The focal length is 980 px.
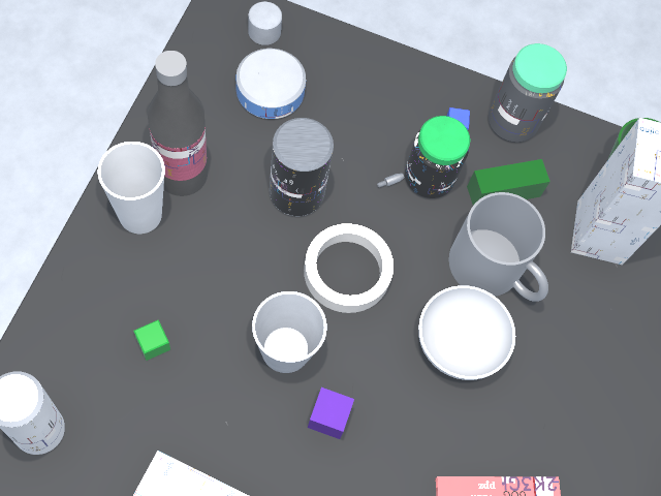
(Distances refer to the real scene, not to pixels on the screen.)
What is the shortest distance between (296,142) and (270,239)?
139 millimetres

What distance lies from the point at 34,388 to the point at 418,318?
43.2cm

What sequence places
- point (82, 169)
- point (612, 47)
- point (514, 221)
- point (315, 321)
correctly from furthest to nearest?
point (612, 47), point (82, 169), point (514, 221), point (315, 321)

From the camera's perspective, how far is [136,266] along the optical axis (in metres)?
1.110

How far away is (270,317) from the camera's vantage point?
1.057 metres

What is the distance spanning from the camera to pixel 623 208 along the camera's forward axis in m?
1.046

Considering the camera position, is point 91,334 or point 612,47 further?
point 612,47

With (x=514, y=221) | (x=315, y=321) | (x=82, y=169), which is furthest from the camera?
(x=82, y=169)

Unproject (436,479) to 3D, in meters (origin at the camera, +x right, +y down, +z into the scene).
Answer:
(0.113, 0.248, 1.044)

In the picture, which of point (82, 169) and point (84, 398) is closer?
point (84, 398)

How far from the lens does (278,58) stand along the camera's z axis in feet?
3.924

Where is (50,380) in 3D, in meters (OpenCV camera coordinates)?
(-0.301, 0.143, 1.049)

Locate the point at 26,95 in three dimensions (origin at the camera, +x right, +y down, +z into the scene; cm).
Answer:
(-69.3, -34.7, 222.4)

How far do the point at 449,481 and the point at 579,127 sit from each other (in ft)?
1.595

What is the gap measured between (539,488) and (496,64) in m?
1.518

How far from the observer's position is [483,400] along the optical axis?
108.4 cm

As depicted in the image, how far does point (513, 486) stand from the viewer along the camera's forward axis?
104.0 cm

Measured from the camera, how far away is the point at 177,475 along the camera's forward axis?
39.74 inches

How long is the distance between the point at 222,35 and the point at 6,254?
103.1cm

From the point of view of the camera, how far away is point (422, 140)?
1.096 metres

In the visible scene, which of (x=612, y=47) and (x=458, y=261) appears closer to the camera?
(x=458, y=261)

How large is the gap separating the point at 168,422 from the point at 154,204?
235mm

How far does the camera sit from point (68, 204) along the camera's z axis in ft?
6.981
